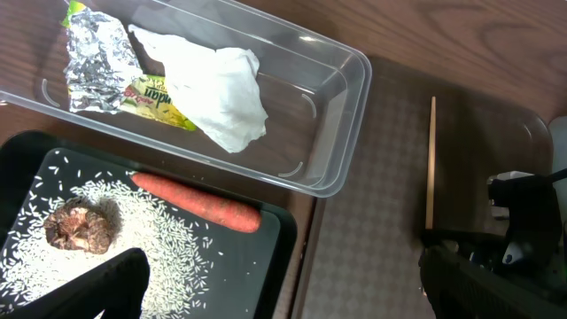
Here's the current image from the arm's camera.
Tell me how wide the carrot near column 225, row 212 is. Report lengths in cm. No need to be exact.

~2 centimeters

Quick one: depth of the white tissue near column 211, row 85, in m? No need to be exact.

~0.29 meters

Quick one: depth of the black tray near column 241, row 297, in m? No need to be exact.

~0.30 meters

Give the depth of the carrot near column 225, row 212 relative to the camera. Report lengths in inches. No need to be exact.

~11 inches

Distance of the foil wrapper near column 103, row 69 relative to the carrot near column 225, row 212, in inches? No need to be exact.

~7 inches

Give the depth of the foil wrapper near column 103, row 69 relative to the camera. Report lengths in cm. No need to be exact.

~28 centimeters

